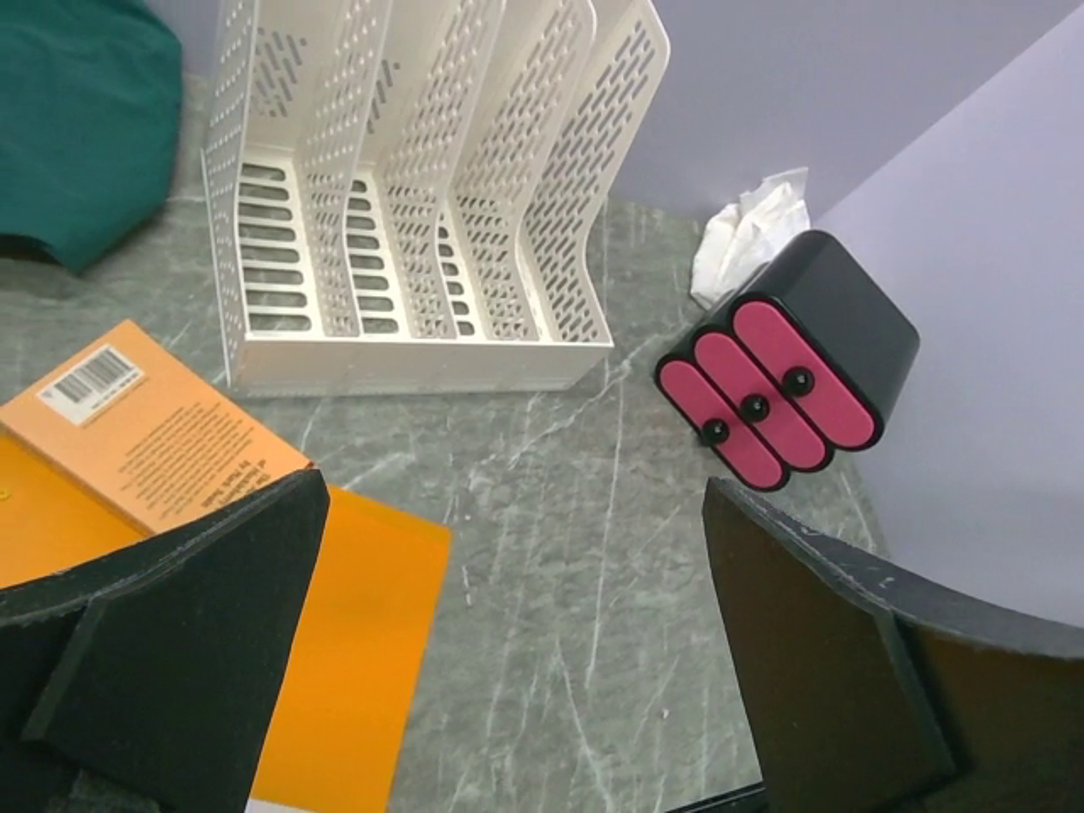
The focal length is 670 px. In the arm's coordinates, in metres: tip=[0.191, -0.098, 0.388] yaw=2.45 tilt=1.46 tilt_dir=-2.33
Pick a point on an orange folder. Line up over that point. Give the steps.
Orange folder: pixel (77, 500)
Spot straight below the gripper: (238, 699)
Error right in the picture: about -0.127 m
Error up in the picture: about 0.108 m
Picture right, in the arm's axes = (cos(yaw), sin(yaw)) = (cos(2.45), sin(2.45)) = (-0.770, 0.638)
Picture up, in the arm's axes = (-sin(yaw), cos(yaw)) = (-0.638, -0.770)
Move = error right * picture right + error up * picture up = -0.127 * (-0.770, 0.638) + 0.108 * (-0.638, -0.770) = (0.029, -0.164) m
Target = tip + move = (0.191, -0.098) + (0.029, -0.164) = (0.220, -0.262) m
Length of the move = sqrt(0.029^2 + (-0.164)^2) = 0.167 m
Lined up before the move (within 0.02 m)? 0.167 >= 0.02, so no
